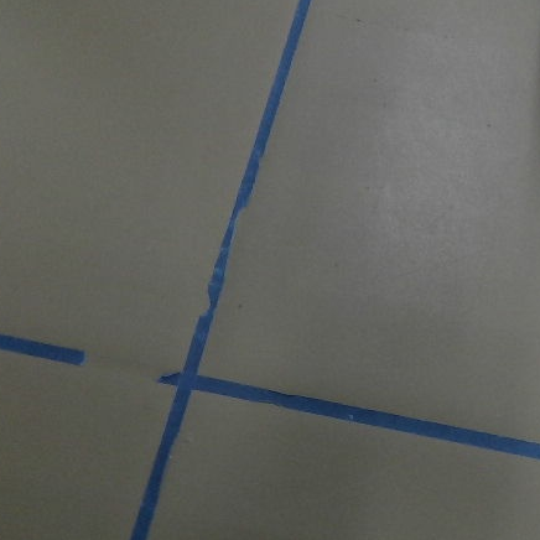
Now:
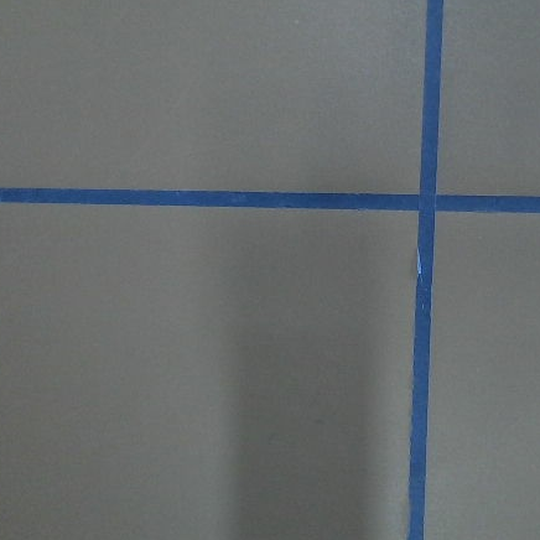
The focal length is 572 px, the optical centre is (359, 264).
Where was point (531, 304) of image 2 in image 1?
out of view
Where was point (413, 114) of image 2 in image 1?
out of view
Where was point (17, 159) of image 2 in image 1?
[375, 381]
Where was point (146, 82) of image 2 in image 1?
[513, 333]
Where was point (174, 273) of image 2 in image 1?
[530, 530]
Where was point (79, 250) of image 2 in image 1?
[431, 489]
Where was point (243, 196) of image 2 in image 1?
out of view
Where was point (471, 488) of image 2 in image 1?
out of view
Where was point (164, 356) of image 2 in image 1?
out of view
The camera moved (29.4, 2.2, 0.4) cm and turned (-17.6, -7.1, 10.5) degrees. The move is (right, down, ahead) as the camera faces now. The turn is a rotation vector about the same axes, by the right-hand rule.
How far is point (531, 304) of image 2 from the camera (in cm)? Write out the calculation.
Same point in image 1: out of view, so can't triangulate
Depth by eye ~ 34.7 cm
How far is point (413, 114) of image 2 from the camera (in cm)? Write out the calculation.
Same point in image 1: out of view, so can't triangulate
Depth by eye ~ 35.6 cm
